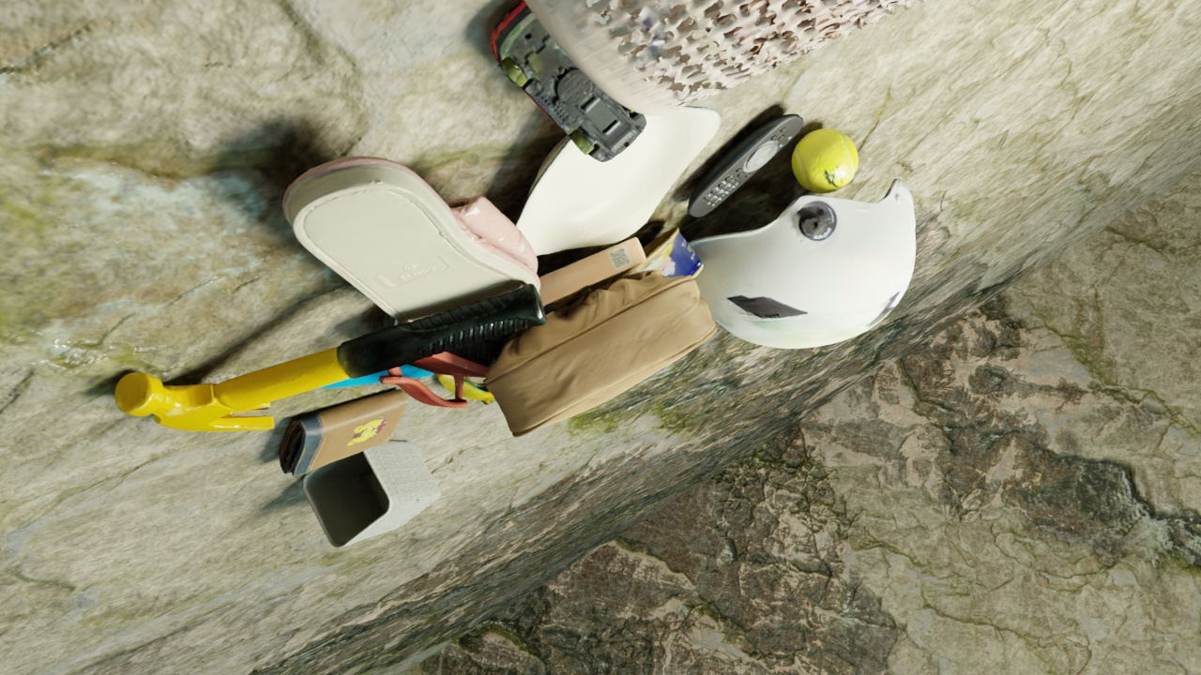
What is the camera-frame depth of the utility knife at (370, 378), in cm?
79.8
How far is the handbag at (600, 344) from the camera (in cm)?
76.9
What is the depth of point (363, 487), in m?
0.913
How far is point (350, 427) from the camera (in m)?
0.834
